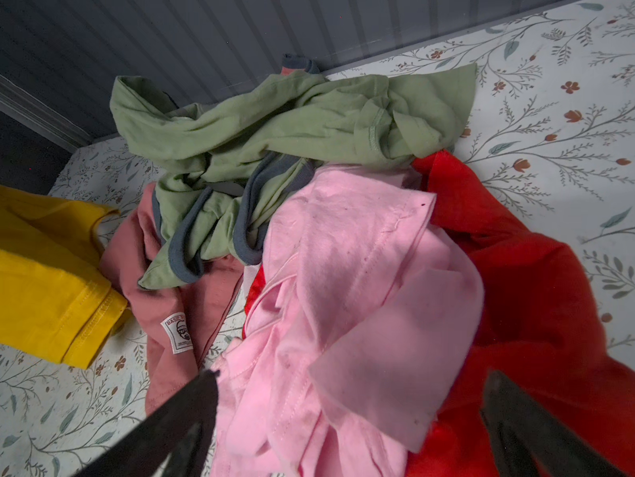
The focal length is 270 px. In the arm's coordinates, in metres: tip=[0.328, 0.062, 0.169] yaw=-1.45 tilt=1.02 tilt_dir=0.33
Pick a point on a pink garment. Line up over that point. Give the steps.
Pink garment: pixel (335, 381)
Spot straight below the gripper: (372, 387)
Error right in the image ≈ -0.017 m
Error up in the image ≈ 0.002 m
Image right, in the arm's axes = (cos(yaw), sin(yaw)) = (cos(-1.45), sin(-1.45)) = (0.121, -0.993)
Image up, in the arm's axes = (-sin(yaw), cos(yaw)) = (0.993, 0.121)
Move = error right * image right + error up * image up = -0.017 * (0.121, -0.993) + 0.002 * (0.993, 0.121) = (0.000, 0.017) m
New position = tip + move = (0.328, 0.062) + (0.000, 0.017) = (0.328, 0.079) m
Distance to move = sqrt(0.000^2 + 0.017^2) = 0.017 m
Already lined up (within 0.02 m)? 0.017 < 0.02, so yes
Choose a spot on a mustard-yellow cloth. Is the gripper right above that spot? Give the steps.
Mustard-yellow cloth: pixel (54, 305)
Spot straight below the gripper: (372, 387)
Error right in the image ≈ -0.357 m
Error up in the image ≈ 0.077 m
Image right, in the arm's axes = (cos(yaw), sin(yaw)) = (cos(-1.45), sin(-1.45)) = (0.121, -0.993)
Image up, in the arm's axes = (-sin(yaw), cos(yaw)) = (0.993, 0.121)
Move = error right * image right + error up * image up = -0.357 * (0.121, -0.993) + 0.077 * (0.993, 0.121) = (0.033, 0.364) m
New position = tip + move = (0.328, 0.062) + (0.033, 0.364) = (0.361, 0.426) m
Distance to move = sqrt(0.033^2 + 0.364^2) = 0.365 m
Lined up (within 0.02 m)? 0.365 >= 0.02, so no
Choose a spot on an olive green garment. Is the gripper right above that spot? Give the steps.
Olive green garment: pixel (377, 121)
Spot straight below the gripper: (372, 387)
Error right in the image ≈ 0.004 m
Error up in the image ≈ 0.211 m
Image right, in the arm's axes = (cos(yaw), sin(yaw)) = (cos(-1.45), sin(-1.45)) = (0.121, -0.993)
Image up, in the arm's axes = (-sin(yaw), cos(yaw)) = (0.993, 0.121)
Move = error right * image right + error up * image up = 0.004 * (0.121, -0.993) + 0.211 * (0.993, 0.121) = (0.210, 0.022) m
New position = tip + move = (0.328, 0.062) + (0.210, 0.022) = (0.538, 0.084) m
Distance to move = sqrt(0.210^2 + 0.022^2) = 0.211 m
Lined up (within 0.02 m)? 0.211 >= 0.02, so no
